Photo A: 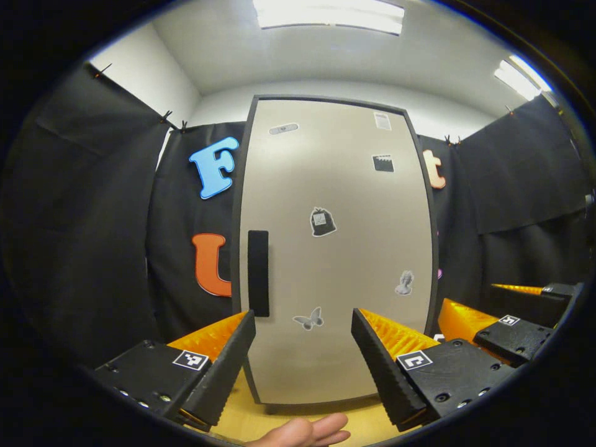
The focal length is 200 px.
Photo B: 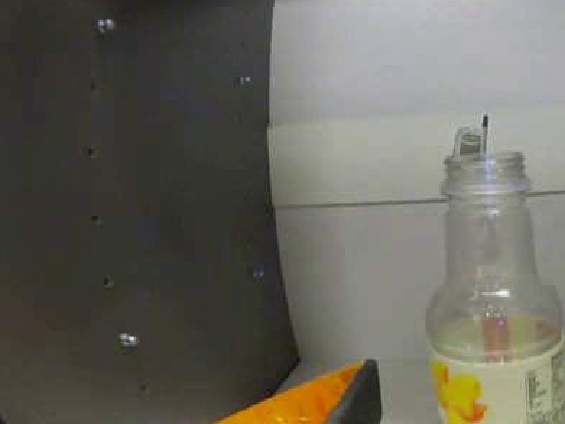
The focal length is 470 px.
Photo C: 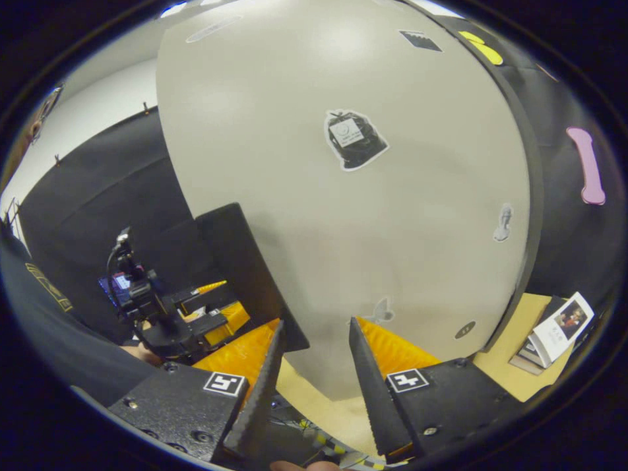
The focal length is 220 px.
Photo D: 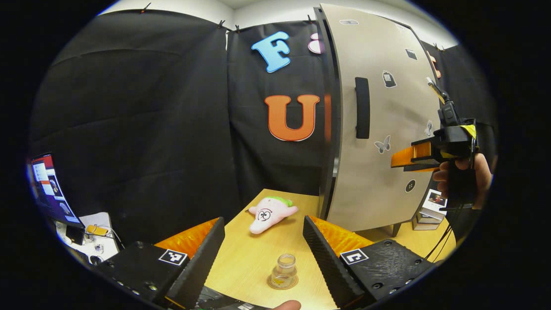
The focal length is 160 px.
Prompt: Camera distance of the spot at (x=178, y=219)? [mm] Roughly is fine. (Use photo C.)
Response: 572 mm

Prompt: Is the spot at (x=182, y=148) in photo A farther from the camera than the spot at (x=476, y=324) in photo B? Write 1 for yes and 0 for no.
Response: 1

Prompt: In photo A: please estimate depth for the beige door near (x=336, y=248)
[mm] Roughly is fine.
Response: 300 mm

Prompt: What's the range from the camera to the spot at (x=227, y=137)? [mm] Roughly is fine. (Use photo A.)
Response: 901 mm

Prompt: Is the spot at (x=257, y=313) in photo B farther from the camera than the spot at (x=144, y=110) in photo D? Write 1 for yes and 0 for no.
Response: 0

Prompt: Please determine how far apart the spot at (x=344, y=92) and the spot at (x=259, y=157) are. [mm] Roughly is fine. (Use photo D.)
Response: 708 mm

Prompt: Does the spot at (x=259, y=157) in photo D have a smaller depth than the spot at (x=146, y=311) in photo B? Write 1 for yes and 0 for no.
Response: 0

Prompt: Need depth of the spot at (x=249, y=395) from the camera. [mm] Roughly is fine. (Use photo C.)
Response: 59 mm

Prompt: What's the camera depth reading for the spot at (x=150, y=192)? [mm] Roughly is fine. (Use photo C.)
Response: 535 mm

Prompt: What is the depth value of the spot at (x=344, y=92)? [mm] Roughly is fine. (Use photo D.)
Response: 292 mm

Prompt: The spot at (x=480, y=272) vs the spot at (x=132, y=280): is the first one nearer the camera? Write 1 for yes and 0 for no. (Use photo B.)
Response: 1

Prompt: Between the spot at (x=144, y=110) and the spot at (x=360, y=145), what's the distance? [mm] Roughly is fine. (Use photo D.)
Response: 910 mm

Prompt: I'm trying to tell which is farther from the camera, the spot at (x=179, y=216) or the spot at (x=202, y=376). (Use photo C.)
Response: the spot at (x=179, y=216)

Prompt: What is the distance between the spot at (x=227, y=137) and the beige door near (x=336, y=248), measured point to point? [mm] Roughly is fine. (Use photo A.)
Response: 922 mm

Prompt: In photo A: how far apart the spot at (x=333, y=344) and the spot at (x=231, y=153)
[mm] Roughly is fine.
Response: 948 mm

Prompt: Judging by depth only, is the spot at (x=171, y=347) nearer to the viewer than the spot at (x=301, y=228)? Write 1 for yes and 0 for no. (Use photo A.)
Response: 1

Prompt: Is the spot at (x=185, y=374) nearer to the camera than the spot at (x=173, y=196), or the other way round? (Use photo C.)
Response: the spot at (x=185, y=374)

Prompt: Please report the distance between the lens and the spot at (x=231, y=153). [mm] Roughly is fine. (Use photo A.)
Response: 878 mm

